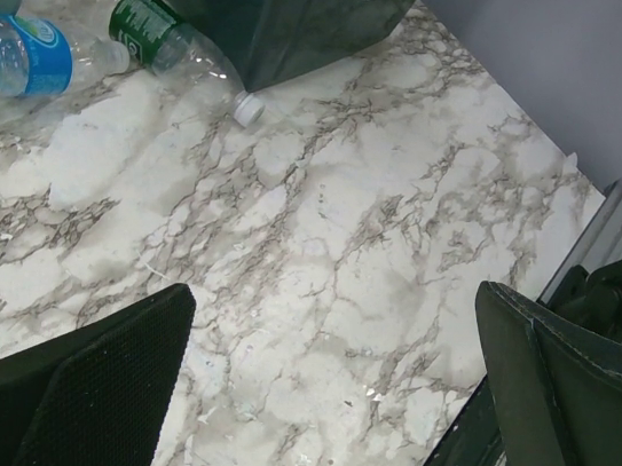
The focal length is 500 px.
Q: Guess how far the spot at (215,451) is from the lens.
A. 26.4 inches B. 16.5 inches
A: B. 16.5 inches
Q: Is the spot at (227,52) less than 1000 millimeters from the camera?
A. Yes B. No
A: A. Yes
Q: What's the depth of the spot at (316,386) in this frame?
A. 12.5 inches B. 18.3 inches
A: B. 18.3 inches
